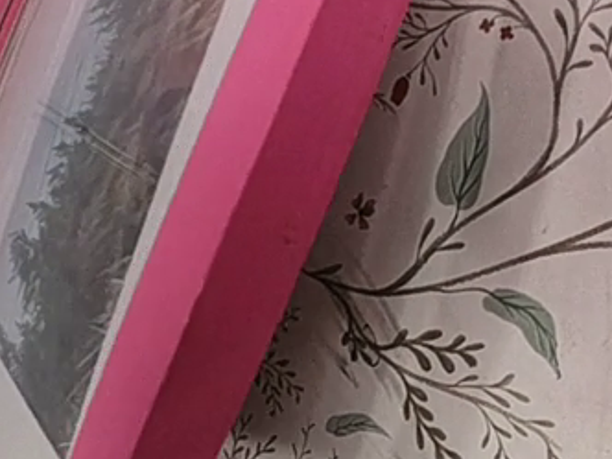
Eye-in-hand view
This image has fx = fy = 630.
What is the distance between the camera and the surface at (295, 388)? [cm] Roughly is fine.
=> 20 cm.
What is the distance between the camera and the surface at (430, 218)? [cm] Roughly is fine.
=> 17 cm.
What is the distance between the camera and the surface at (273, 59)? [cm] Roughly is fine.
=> 11 cm.
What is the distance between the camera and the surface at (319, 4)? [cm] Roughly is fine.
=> 11 cm.
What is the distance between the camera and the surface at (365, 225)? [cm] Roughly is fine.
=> 19 cm.
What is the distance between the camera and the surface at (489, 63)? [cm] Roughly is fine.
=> 16 cm.
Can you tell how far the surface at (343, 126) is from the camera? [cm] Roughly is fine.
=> 11 cm.
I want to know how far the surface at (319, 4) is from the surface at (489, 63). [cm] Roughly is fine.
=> 7 cm.
